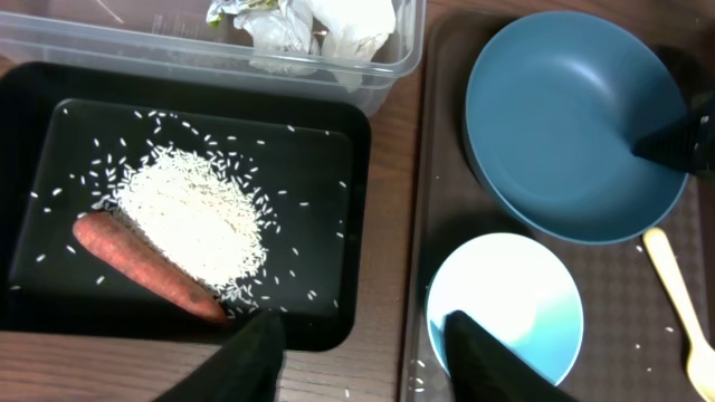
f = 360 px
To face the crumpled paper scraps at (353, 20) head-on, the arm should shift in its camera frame up.
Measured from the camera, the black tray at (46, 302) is 27 centimetres away.
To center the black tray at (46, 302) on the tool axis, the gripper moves 23 centimetres left and 11 centimetres down.
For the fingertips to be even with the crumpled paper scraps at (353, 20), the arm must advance 25 centimetres.
